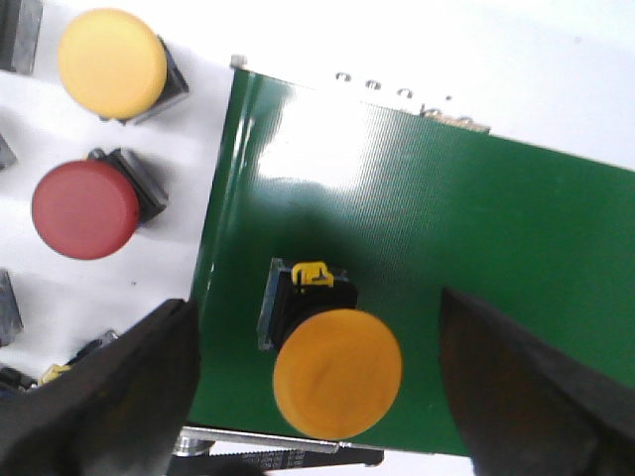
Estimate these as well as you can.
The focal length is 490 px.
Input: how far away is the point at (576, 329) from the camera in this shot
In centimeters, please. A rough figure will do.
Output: 24
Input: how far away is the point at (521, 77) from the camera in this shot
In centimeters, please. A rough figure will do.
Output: 28
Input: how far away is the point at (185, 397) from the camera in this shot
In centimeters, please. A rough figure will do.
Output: 11
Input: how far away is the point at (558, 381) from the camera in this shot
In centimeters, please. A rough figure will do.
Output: 8
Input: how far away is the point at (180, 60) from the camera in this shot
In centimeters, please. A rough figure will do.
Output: 25
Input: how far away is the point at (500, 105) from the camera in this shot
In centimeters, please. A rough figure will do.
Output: 28
